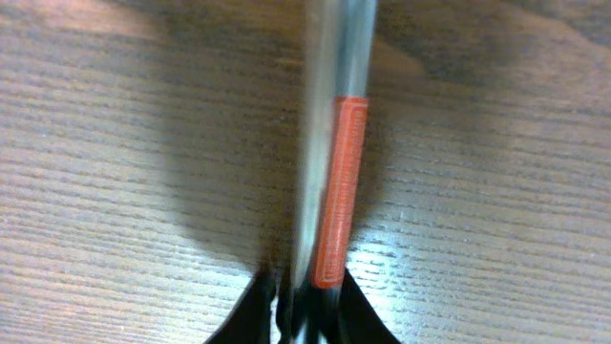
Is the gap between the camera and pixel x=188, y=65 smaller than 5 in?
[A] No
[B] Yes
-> [B] Yes
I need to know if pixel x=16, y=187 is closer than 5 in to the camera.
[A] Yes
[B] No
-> [A] Yes
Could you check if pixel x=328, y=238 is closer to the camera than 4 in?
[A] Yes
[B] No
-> [A] Yes
